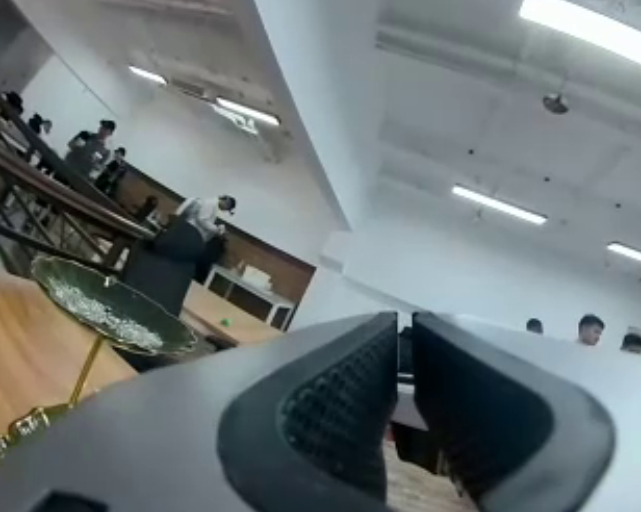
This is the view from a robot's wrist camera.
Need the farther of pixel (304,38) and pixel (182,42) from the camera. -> Pixel (182,42).
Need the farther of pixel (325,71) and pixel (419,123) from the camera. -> Pixel (419,123).
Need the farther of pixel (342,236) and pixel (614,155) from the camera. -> Pixel (342,236).
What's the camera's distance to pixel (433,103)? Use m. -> Roughly 3.06m.
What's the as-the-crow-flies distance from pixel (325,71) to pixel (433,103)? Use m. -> Roughly 1.61m.
